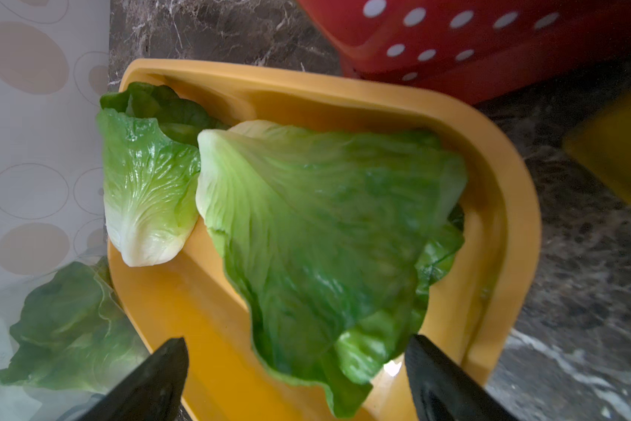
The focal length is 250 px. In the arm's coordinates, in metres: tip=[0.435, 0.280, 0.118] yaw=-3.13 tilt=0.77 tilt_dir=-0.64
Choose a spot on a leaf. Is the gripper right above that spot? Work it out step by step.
Leaf: pixel (322, 210)
Spot straight below the gripper: (296, 350)
Offset right in the image ≈ 0.010 m
Offset up in the image ≈ 0.050 m
Image right, in the arm's axes = (cos(yaw), sin(yaw)) = (cos(-3.13), sin(-3.13)) = (-1.000, -0.012)
Image up, in the arm's axes = (-sin(yaw), cos(yaw)) = (0.012, -1.000)
Move = offset right * image right + offset up * image up = 0.010 * (-1.000, -0.012) + 0.050 * (0.012, -1.000) = (-0.009, -0.050) m
Goal = tip + move = (0.435, 0.280) + (-0.009, -0.050) = (0.426, 0.230) m
Length of the move = sqrt((-0.009)^2 + (-0.050)^2) = 0.051 m
Lined up (within 0.02 m)? 0.051 >= 0.02, so no
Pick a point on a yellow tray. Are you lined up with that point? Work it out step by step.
Yellow tray: pixel (178, 297)
Spot straight below the gripper: (296, 350)
Offset right in the image ≈ -0.242 m
Offset up in the image ≈ -0.059 m (measured in the arm's xy plane; from this camera angle, the point appears above the landing spot)
Image right, in the arm's axes = (cos(yaw), sin(yaw)) = (cos(-3.13), sin(-3.13)) = (-1.000, -0.012)
Image up, in the arm's axes = (-sin(yaw), cos(yaw)) = (0.012, -1.000)
Move = offset right * image right + offset up * image up = -0.242 * (-1.000, -0.012) + (-0.059) * (0.012, -1.000) = (0.241, 0.062) m
Goal = tip + move = (0.435, 0.280) + (0.241, 0.062) = (0.676, 0.342) m
Length of the move = sqrt(0.241^2 + 0.062^2) = 0.249 m
Lined up (within 0.02 m)? 0.249 >= 0.02, so no
